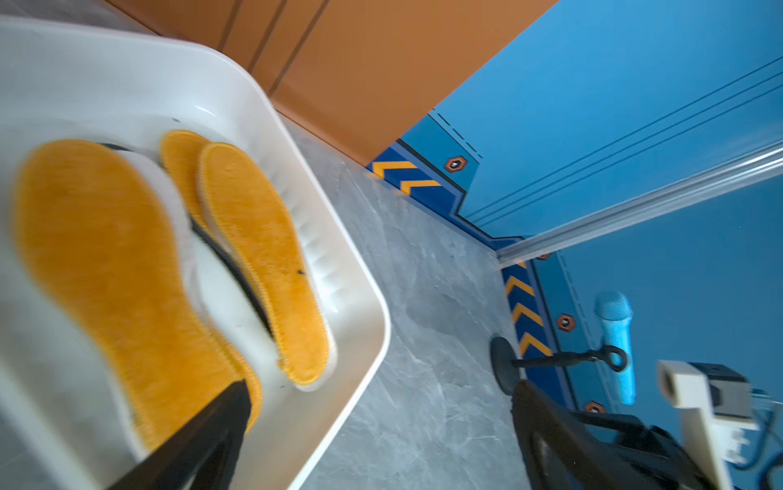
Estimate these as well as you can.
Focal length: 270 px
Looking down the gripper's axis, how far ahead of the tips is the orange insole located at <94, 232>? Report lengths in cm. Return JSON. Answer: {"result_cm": 10.8}
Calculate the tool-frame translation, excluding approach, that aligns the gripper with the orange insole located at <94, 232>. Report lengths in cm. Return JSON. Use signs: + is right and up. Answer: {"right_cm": -19.8, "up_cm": 0.8}
